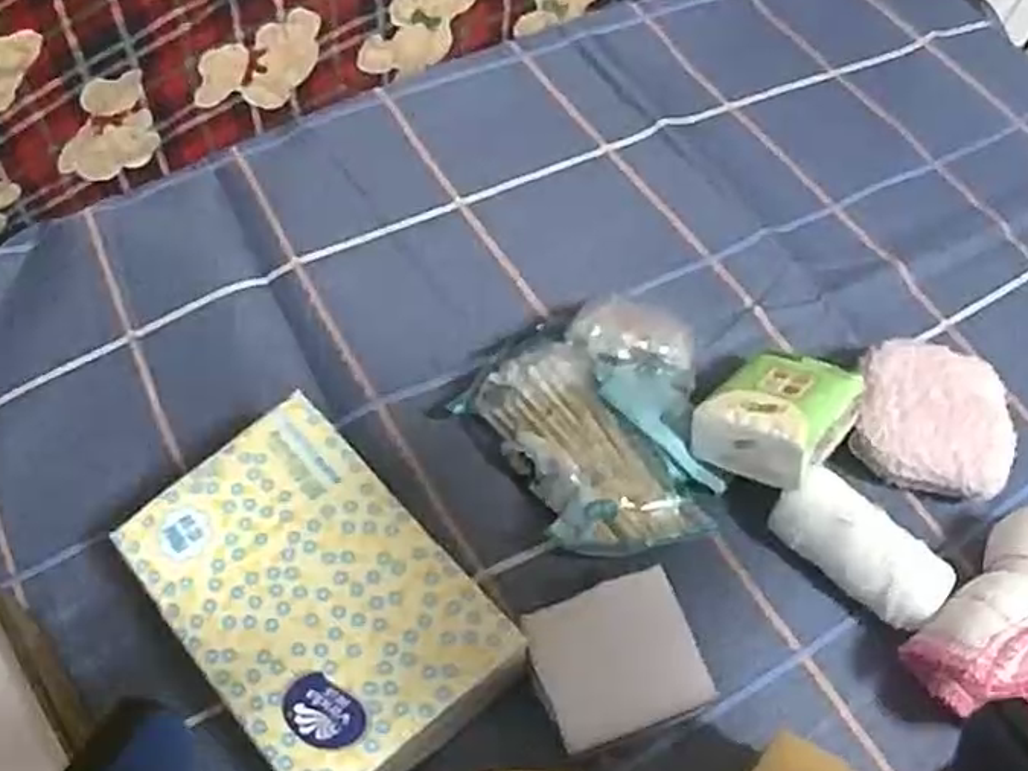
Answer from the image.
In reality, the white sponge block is 0.060 metres wide.
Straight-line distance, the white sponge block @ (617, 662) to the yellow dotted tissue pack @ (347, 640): 0.096 metres.
